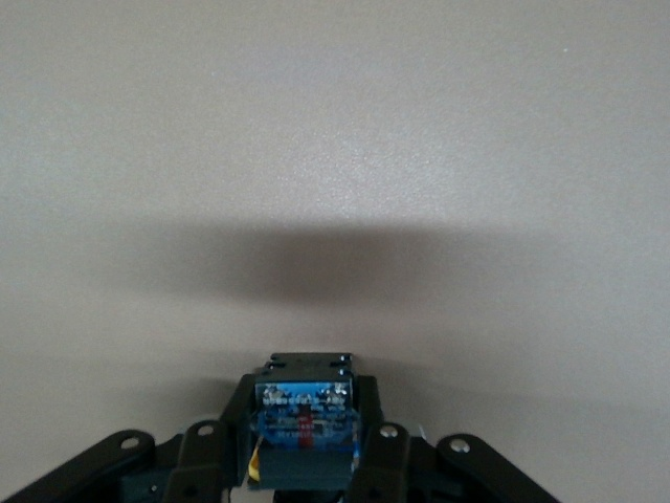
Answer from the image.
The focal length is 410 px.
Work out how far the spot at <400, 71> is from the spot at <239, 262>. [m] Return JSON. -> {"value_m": 0.096}
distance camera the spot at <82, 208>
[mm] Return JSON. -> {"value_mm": 164}
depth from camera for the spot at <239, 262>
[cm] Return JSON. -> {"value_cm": 16.2}
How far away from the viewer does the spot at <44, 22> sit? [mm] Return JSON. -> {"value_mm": 159}
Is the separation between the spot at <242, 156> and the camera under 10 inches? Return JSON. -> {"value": true}
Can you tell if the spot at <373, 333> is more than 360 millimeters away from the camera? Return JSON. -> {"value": false}
